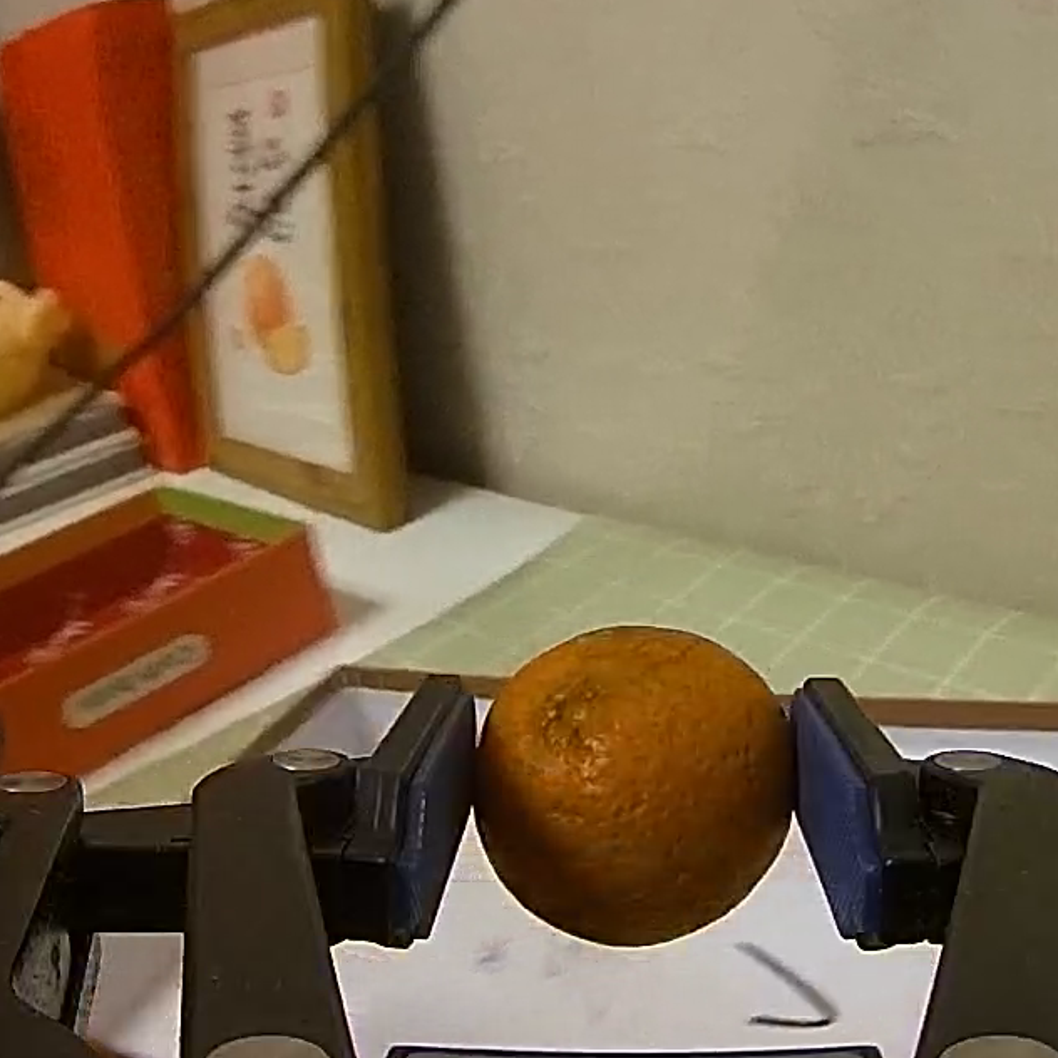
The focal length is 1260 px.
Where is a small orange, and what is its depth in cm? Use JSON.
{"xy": [631, 801], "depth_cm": 11.6}
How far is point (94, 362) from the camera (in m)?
0.947
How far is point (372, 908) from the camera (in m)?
0.094
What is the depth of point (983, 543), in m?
0.542
